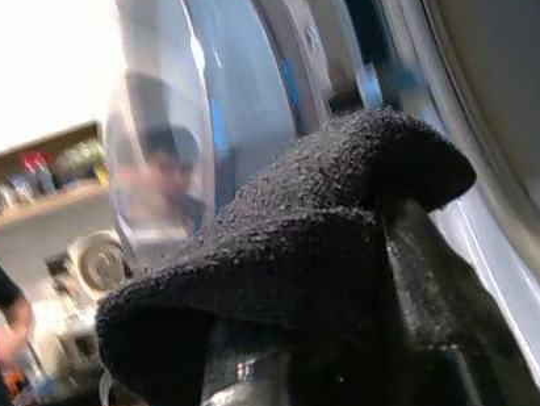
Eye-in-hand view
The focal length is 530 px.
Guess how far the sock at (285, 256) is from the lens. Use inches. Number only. 2.3
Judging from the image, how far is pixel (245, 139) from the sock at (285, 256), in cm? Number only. 27.8
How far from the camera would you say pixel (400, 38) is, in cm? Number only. 25.6
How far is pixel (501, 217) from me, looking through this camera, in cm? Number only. 23.1
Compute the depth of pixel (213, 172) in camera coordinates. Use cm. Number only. 34.3
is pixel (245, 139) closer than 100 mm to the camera no
